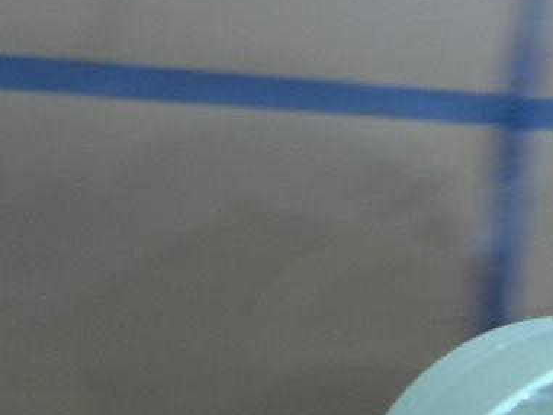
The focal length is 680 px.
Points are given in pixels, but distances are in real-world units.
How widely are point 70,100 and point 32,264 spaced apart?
0.150ft

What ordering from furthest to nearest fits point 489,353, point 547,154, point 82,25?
point 547,154, point 82,25, point 489,353

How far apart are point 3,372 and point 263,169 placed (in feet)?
0.29

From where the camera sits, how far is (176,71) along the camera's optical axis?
7.43 inches

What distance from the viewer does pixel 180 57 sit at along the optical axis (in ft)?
0.62

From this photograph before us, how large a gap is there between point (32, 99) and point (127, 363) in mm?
77

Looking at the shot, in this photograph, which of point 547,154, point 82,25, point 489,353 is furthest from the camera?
point 547,154

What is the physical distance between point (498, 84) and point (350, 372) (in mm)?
97

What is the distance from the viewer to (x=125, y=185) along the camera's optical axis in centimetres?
18.8

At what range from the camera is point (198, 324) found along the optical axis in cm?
19.4

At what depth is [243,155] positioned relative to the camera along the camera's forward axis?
193 mm

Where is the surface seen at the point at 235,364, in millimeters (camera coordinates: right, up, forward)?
(-12, -45, 196)

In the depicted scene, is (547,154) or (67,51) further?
(547,154)

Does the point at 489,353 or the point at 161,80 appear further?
the point at 161,80

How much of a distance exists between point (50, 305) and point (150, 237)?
0.106 ft

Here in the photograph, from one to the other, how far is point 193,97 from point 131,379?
0.08m

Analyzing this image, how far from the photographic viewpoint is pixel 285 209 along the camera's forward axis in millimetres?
195

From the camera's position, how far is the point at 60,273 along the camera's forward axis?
0.615ft

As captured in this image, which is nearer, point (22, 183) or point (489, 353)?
point (489, 353)

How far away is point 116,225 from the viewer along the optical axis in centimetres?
18.9

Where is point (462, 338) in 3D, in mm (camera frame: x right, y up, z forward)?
(57, -40, 206)

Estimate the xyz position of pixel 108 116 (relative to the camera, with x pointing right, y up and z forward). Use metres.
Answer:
(-0.046, 0.025, 0.187)

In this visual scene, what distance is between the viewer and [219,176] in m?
0.19
